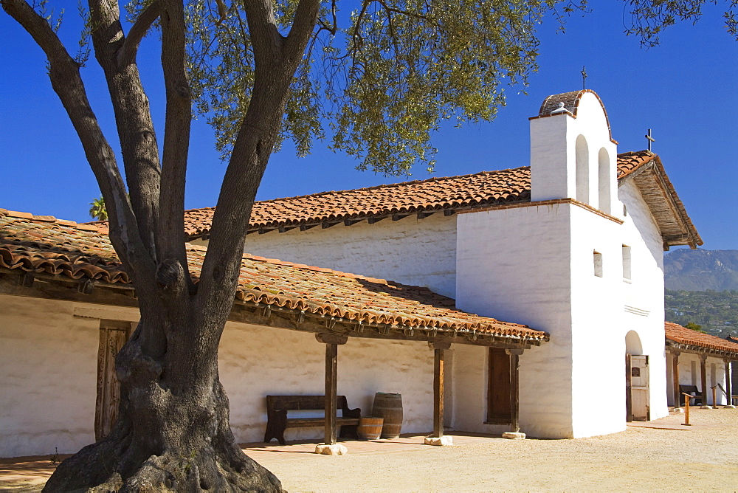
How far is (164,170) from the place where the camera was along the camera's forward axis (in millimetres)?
6406

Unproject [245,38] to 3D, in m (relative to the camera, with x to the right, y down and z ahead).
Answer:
(-1.59, -2.68, 9.77)

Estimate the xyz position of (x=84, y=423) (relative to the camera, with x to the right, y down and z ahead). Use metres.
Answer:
(-3.60, 2.24, 9.62)

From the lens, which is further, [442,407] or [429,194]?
[429,194]

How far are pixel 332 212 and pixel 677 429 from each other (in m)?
8.95

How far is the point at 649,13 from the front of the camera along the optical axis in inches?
333

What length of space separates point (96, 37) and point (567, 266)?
1001 centimetres

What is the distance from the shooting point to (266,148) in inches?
258

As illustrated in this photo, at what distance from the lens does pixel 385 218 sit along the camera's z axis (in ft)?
56.0

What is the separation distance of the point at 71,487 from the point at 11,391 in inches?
124

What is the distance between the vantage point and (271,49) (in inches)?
259

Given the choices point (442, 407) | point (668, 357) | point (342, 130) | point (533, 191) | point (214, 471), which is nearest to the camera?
point (214, 471)

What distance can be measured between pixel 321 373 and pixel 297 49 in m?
7.59

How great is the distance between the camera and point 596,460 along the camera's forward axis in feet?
36.1

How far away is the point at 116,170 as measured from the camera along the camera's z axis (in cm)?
662

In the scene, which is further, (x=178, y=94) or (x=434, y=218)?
(x=434, y=218)

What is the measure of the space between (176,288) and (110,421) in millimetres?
4593

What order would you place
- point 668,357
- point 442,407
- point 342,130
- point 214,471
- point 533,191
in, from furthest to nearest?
point 668,357
point 533,191
point 442,407
point 342,130
point 214,471

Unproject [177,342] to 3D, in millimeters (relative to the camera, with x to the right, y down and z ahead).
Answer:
(-1590, 799, 6312)

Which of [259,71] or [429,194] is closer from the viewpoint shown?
[259,71]

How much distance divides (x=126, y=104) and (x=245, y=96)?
3.18 m

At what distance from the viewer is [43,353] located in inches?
363

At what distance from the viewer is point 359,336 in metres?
11.7
